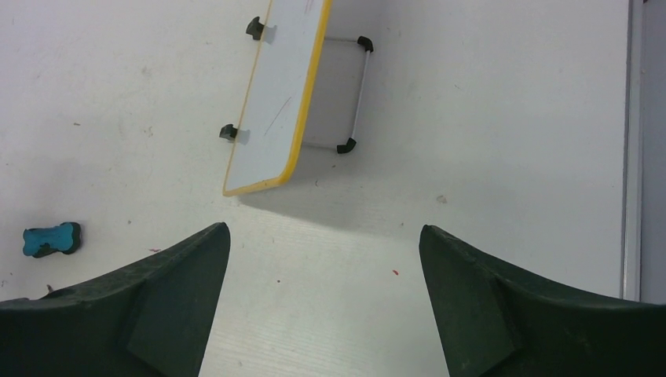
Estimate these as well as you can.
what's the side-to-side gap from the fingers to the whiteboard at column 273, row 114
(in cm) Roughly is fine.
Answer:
5 centimetres to the left to line up with the whiteboard at column 273, row 114.
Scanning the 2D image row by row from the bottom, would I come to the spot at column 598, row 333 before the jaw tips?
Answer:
Yes.
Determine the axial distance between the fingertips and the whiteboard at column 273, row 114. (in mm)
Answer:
Approximately 163 millimetres.
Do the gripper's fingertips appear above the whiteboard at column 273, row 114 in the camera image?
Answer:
No.
